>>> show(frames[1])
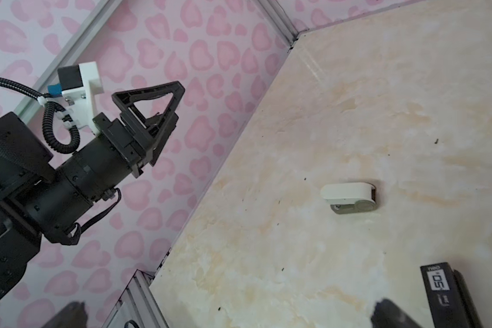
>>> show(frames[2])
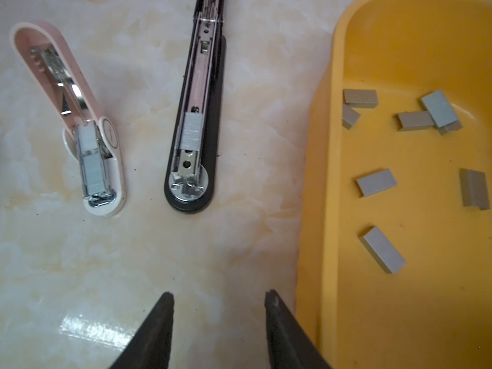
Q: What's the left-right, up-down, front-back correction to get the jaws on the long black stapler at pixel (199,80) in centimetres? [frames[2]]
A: Left 1.1 cm, then up 8.3 cm, then forward 10.4 cm.
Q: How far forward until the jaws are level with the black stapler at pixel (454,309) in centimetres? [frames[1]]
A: 9.8 cm.
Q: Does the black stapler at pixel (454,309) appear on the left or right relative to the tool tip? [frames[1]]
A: Right.
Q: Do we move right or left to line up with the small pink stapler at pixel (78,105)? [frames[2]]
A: Left.
